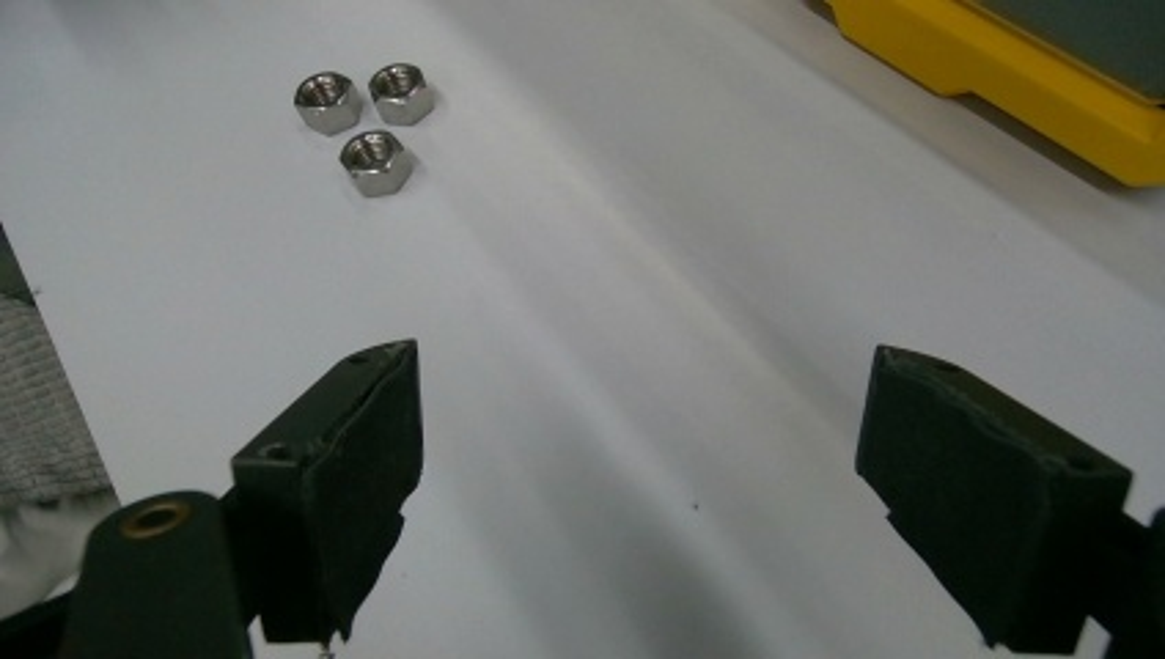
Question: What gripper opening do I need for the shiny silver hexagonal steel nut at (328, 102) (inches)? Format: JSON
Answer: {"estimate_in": 0.9}

